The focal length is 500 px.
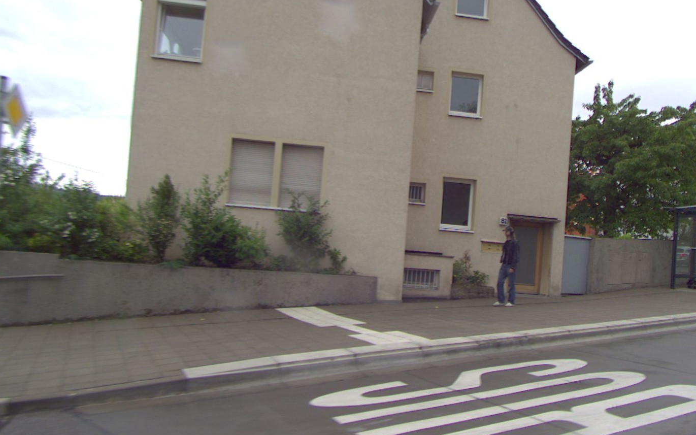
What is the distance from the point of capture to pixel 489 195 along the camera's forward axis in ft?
47.3

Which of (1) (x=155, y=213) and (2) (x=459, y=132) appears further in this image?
(2) (x=459, y=132)

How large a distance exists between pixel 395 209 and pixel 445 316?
3.55m

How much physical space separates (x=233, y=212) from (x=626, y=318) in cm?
840

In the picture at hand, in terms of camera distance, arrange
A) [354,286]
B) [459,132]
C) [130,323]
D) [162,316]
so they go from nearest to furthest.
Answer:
1. [130,323]
2. [162,316]
3. [354,286]
4. [459,132]

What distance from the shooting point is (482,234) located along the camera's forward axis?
14354mm

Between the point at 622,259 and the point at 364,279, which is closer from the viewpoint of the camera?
the point at 364,279

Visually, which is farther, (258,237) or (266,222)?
(266,222)

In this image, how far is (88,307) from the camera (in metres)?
9.02

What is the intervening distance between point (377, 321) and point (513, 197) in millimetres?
7654

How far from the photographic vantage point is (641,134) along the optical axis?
1936 cm

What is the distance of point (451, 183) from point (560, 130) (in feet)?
12.6

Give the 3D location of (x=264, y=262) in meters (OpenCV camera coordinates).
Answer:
(-1.89, 0.99, 11.55)

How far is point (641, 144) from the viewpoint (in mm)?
18022

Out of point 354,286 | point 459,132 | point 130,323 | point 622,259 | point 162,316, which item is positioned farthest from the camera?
point 622,259

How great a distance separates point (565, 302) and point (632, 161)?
8.74 m

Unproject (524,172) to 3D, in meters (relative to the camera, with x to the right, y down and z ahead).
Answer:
(5.21, -1.28, 14.51)

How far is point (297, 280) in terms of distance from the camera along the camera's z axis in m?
10.8

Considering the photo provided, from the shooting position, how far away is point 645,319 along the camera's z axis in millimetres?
8967

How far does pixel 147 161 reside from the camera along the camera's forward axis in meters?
11.6

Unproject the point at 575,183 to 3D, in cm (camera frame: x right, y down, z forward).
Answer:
(942, -133, 2017)

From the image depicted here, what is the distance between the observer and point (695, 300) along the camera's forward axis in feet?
38.1

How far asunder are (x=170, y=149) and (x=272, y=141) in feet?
7.49
